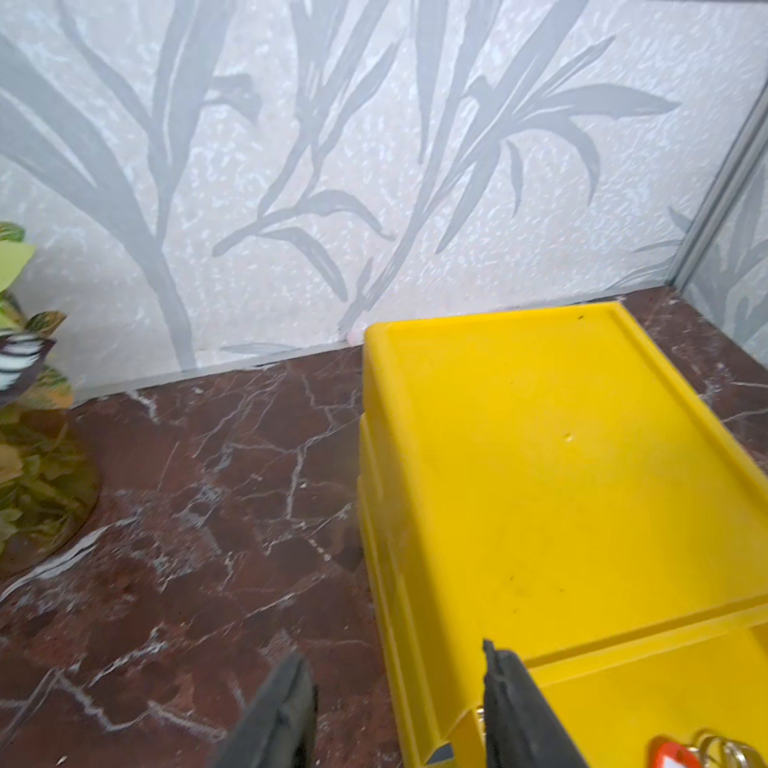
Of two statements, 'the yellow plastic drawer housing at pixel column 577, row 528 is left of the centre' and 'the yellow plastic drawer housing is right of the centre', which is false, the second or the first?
The first

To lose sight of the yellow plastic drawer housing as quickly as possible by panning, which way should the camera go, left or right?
Left

